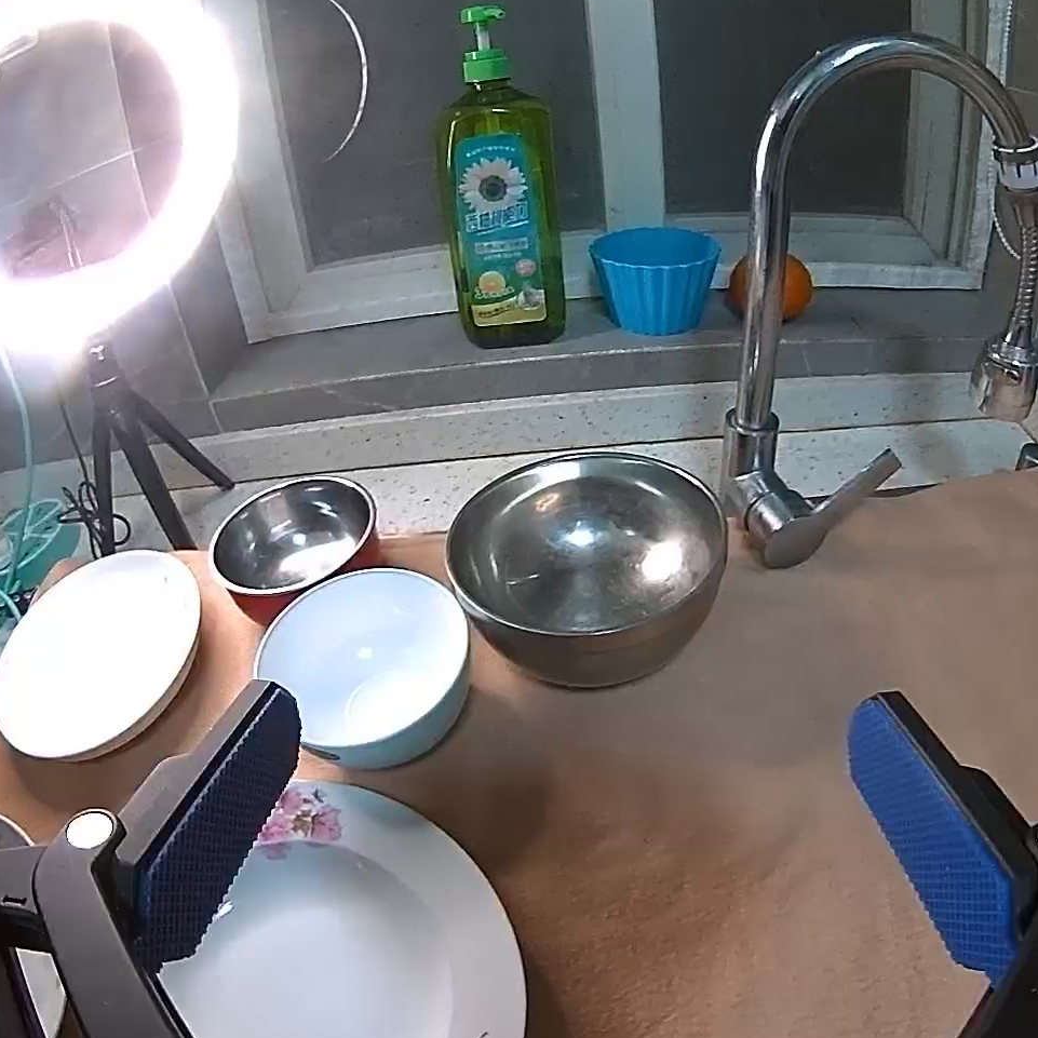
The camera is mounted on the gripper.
Does the light blue bowl @ (652,273) stretch wider than 0.047 m? True or false? True.
Please report the distance between the lens and the light blue bowl @ (652,273). Round it. The depth is 0.49 m.
Distance, the light blue bowl @ (652,273) to the white plate @ (352,989)? Round it. Roughly 0.49 m.
